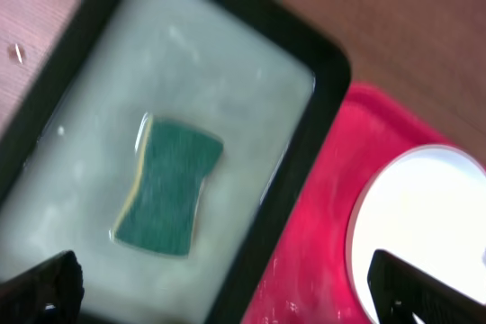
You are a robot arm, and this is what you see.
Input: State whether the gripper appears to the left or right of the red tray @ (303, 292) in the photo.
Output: left
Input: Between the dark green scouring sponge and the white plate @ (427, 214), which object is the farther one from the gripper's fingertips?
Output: white plate
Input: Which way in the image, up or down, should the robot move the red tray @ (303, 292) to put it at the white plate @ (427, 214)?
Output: up
